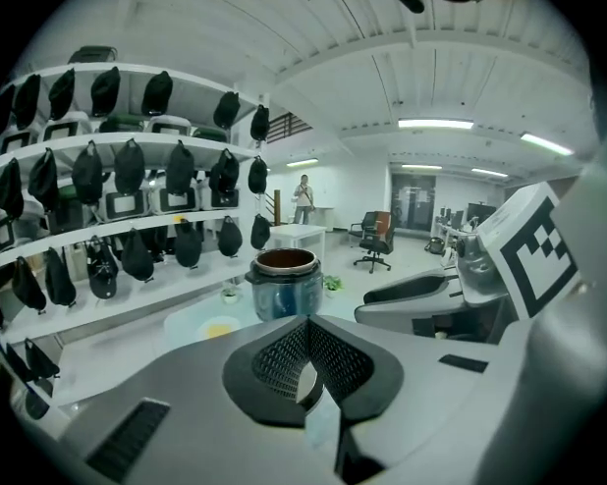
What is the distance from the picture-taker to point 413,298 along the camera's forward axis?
105 mm

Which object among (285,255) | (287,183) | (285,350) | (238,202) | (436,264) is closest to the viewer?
(285,350)

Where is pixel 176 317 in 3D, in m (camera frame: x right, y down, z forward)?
(-0.495, 0.293, 0.439)

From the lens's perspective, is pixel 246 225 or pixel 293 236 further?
pixel 293 236

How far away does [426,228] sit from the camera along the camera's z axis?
4.22 meters

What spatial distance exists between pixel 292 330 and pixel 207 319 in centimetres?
56.9

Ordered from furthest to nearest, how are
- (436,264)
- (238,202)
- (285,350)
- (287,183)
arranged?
(287,183)
(436,264)
(238,202)
(285,350)

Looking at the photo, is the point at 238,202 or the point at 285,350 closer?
the point at 285,350

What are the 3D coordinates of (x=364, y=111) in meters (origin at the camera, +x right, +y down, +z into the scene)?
(1.123, -2.424, 2.084)

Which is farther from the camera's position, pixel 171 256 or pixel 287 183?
pixel 287 183

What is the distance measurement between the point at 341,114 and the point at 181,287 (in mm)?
3476

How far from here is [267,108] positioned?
2.793 feet

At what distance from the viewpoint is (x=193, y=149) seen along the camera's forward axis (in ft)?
2.23

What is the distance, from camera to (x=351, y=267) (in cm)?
260.4

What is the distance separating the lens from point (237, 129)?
122.1 centimetres

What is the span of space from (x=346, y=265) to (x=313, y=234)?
3.853 feet

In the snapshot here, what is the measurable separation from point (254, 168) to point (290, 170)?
4571 mm

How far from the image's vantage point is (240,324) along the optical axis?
0.46 meters

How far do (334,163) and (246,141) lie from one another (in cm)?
367.6

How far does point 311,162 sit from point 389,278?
4.17m

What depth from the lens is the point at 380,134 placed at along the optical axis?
2.57 meters

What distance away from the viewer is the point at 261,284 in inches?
17.07

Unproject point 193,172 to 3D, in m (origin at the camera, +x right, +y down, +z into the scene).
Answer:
(-0.559, -0.355, 0.611)
